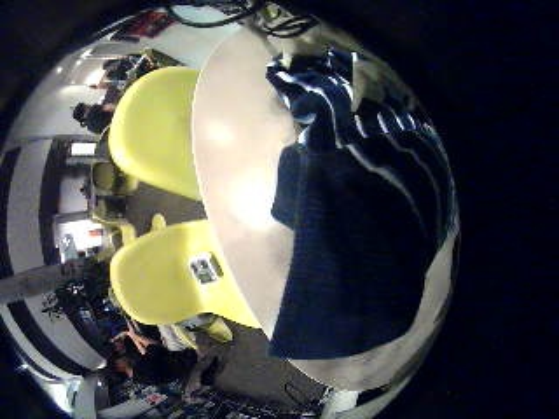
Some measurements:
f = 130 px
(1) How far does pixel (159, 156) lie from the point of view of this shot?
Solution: About 251 millimeters
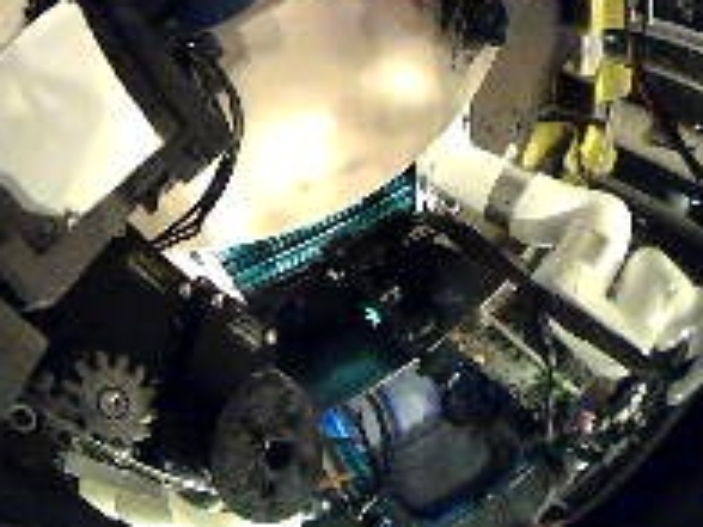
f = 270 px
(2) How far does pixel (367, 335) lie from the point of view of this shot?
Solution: About 431 millimeters
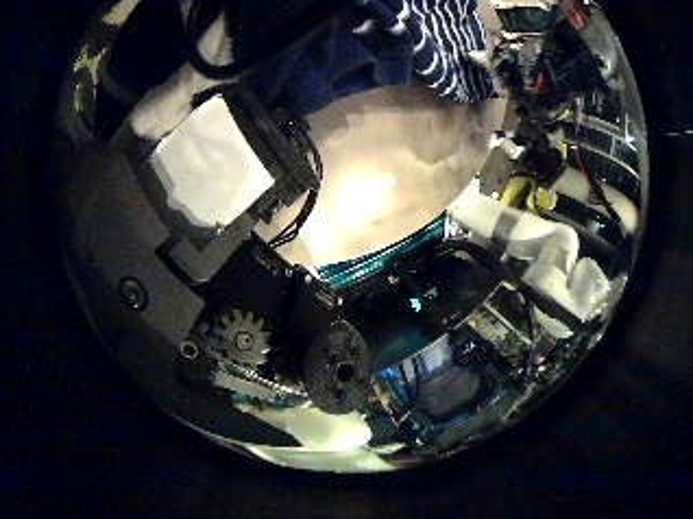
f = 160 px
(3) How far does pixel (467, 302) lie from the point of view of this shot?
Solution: About 318 millimeters
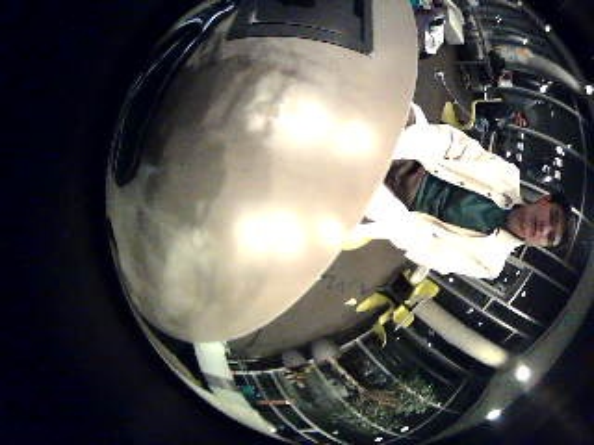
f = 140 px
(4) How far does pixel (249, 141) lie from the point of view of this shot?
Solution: About 80 millimeters
